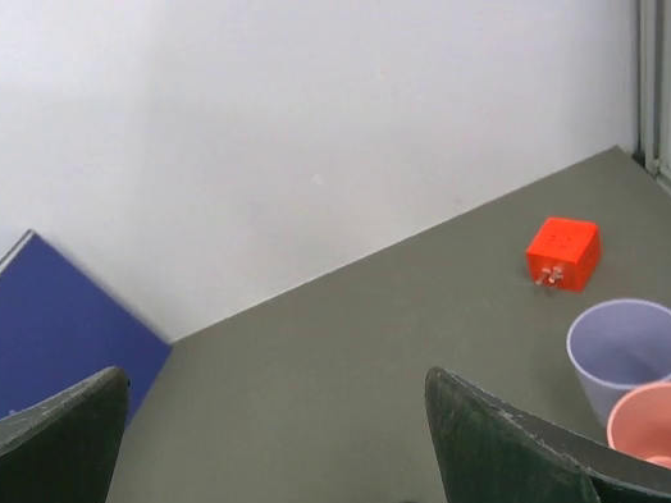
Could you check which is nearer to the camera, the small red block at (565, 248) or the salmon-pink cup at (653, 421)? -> the salmon-pink cup
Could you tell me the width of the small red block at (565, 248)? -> 0.083 meters
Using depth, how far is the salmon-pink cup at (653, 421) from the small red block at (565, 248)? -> 0.234 meters
